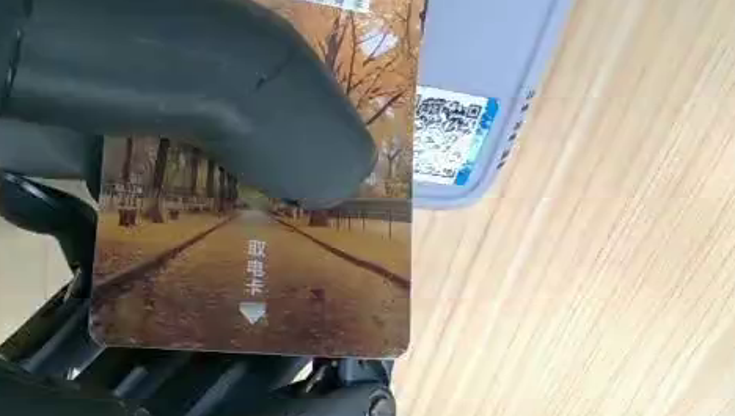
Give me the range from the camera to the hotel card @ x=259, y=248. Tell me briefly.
Maybe 11.4 centimeters.
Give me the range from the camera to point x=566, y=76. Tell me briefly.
Maybe 16.4 centimeters.
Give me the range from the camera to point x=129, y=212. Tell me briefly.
Maybe 10.9 centimeters.
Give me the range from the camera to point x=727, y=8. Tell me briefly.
Maybe 17.2 centimeters.
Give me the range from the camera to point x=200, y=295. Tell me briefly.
Maybe 11.0 centimeters.
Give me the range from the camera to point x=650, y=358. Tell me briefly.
Maybe 25.3 centimeters.
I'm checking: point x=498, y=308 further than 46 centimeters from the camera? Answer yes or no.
no
